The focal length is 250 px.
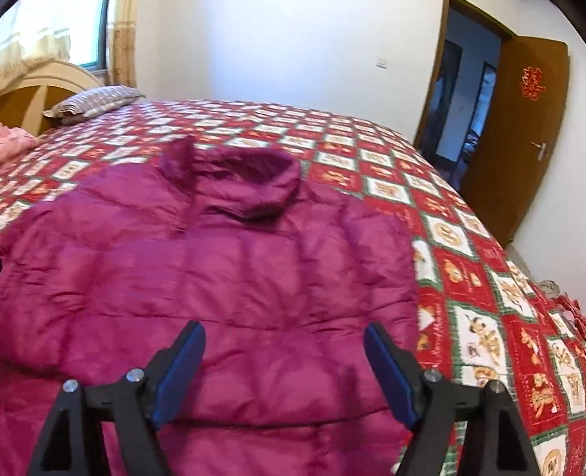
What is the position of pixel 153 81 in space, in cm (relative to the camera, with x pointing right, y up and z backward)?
(-126.3, 150.9, -171.4)

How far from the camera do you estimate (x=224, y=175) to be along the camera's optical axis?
334 millimetres

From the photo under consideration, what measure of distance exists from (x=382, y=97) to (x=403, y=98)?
188mm

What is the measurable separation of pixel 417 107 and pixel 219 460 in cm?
238.0

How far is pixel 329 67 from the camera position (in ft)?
5.497

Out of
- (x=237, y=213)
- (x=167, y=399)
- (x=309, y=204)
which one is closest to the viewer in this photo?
(x=167, y=399)

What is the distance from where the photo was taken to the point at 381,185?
1.402 ft

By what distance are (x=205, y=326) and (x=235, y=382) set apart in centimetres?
4.2

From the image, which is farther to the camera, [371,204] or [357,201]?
[371,204]

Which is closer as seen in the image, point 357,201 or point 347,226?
point 347,226

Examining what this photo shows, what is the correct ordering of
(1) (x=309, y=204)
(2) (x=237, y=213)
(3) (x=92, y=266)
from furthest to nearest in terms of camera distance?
(1) (x=309, y=204)
(2) (x=237, y=213)
(3) (x=92, y=266)

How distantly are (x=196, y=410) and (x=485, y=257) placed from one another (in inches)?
16.23

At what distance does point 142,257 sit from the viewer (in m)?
0.179

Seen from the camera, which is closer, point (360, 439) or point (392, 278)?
point (360, 439)

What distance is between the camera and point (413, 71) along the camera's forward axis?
1.569 m

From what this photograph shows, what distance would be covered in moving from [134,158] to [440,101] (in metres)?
4.068

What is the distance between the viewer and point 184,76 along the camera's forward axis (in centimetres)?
175.4

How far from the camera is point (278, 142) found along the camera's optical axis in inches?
21.55

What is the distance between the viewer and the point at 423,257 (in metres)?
0.265

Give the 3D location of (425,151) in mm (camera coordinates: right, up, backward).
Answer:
(2096, 1403, -3384)

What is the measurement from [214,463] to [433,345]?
18.5 cm

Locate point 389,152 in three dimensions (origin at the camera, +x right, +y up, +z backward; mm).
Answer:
(269, 243, -631)

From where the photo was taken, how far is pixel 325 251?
0.647 ft
